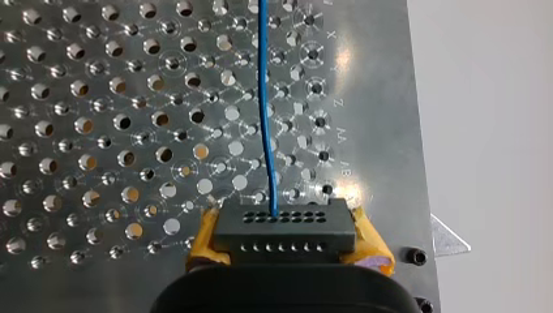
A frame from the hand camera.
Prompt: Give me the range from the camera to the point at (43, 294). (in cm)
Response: About 20.9 cm.

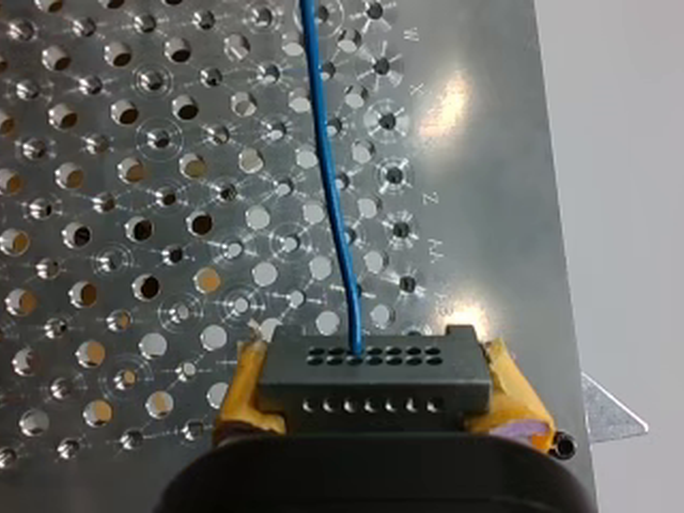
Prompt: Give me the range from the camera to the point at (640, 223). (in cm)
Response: About 26.1 cm.

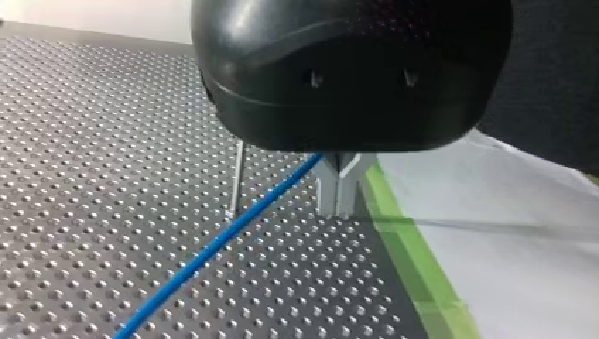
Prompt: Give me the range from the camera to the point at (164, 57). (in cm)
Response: About 71.3 cm.

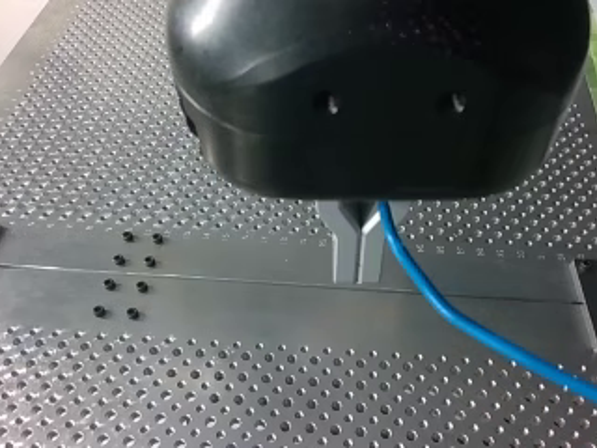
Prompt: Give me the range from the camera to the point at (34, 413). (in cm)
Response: About 45.8 cm.

